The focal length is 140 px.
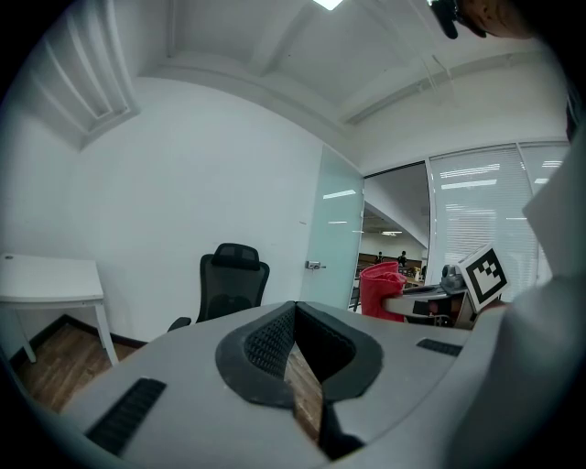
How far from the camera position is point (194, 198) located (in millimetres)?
923

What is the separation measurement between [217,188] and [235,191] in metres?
0.153

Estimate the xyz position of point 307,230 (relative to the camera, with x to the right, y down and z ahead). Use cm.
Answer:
(14.7, -3.2, 144.6)

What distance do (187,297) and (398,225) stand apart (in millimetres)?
4484

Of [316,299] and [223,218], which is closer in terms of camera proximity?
[223,218]

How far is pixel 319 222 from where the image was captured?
150.1 centimetres

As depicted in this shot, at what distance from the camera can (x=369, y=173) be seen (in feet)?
5.920

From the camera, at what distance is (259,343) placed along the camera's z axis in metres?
0.066

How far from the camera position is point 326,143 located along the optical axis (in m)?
1.621

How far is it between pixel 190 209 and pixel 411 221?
5551 mm

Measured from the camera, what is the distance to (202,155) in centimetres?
93.4

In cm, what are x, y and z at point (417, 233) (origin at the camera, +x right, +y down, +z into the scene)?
(482.3, -1.0, 428.0)

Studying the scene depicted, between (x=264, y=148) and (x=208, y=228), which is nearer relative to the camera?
(x=208, y=228)

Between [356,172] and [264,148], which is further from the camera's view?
[356,172]

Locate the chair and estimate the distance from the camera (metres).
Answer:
(229, 284), 0.941 metres

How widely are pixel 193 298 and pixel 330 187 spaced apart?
69.84 inches

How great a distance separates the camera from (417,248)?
4.798 meters

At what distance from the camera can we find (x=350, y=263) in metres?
1.708
